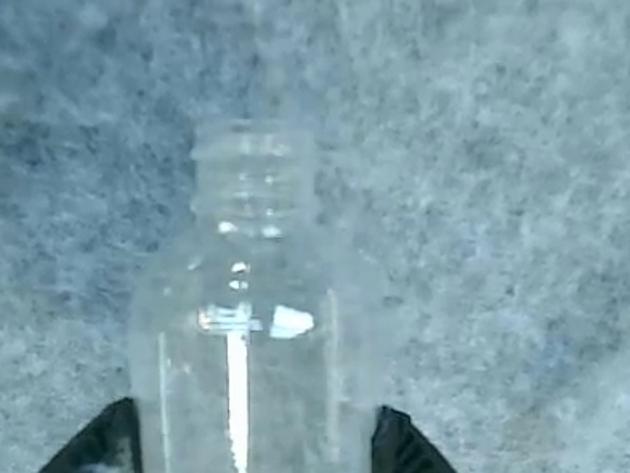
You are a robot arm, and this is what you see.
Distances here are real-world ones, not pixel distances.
the point at (624, 305) ↔ the point at (87, 225) distance ... 103 mm
distance from the point at (254, 210) to the point at (603, 124) ... 62 mm
distance camera to the point at (87, 225) ... 135 mm
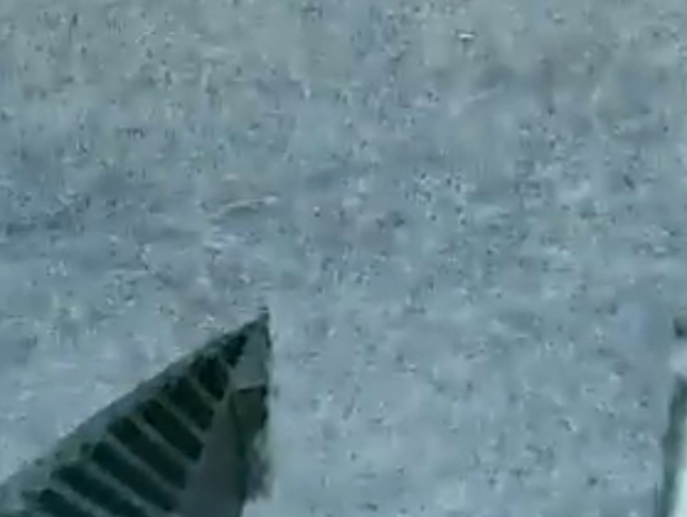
the point at (680, 173) ↔ the point at (387, 114) distance ... 58 mm
distance from the point at (616, 198) to the point at (40, 237) ... 120 mm
distance camera to the point at (680, 173) ... 216 mm
